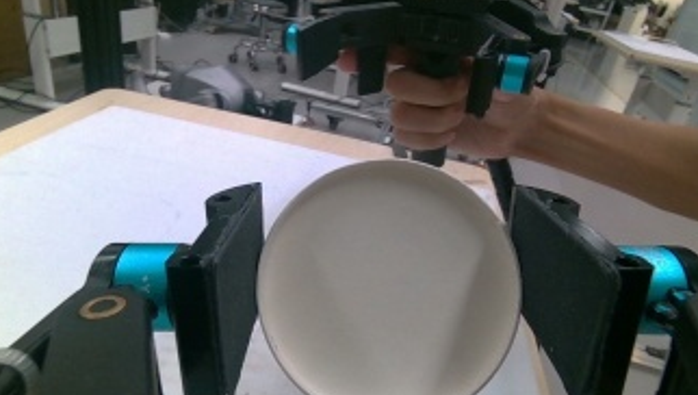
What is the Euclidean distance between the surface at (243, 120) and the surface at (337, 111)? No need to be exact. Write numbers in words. One hundred seventy-four centimetres
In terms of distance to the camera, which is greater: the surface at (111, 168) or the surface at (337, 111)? The surface at (337, 111)
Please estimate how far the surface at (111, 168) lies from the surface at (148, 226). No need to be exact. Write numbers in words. Twelve centimetres
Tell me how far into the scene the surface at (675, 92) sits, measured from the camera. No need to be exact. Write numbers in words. Three hundred four centimetres
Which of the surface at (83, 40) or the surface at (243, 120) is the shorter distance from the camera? The surface at (243, 120)
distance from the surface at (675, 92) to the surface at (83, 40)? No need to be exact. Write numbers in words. Three hundred thirty-three centimetres
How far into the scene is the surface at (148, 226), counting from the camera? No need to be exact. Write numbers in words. Forty centimetres
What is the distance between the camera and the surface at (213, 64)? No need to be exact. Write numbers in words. Three hundred four centimetres
